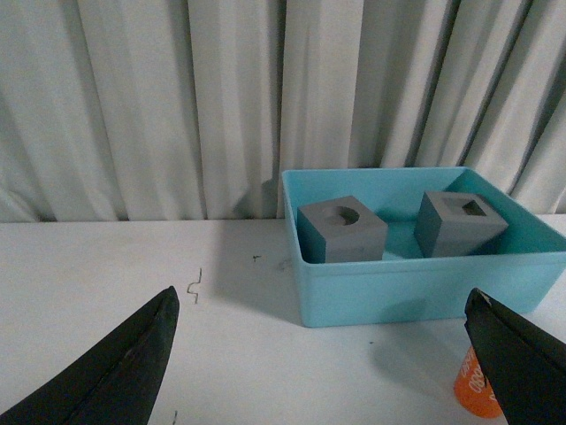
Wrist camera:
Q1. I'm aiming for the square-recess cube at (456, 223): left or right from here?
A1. right

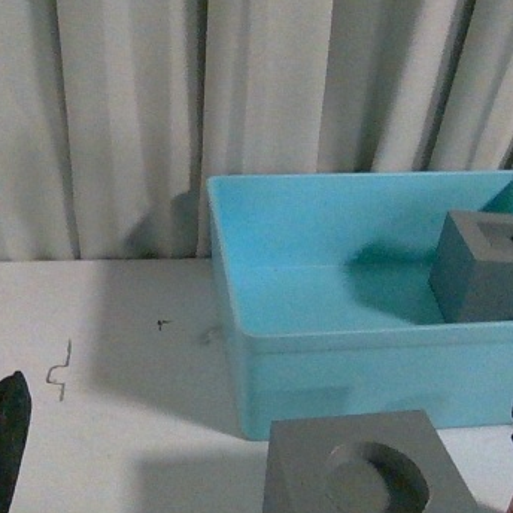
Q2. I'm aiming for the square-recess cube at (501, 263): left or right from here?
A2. right

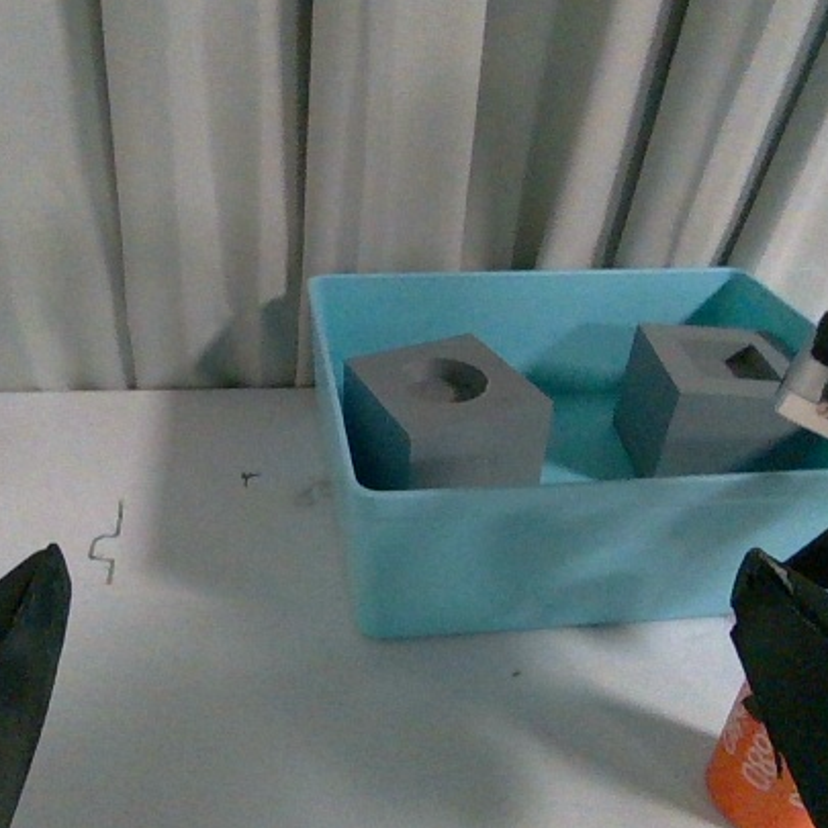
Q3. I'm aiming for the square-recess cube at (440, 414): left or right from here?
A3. right

